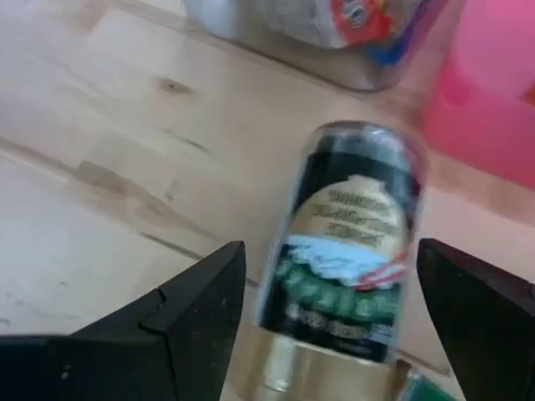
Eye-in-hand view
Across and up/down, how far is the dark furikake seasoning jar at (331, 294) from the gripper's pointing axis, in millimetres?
1 mm to the left, then 21 mm down.
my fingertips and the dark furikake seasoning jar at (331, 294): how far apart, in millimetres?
26 mm.
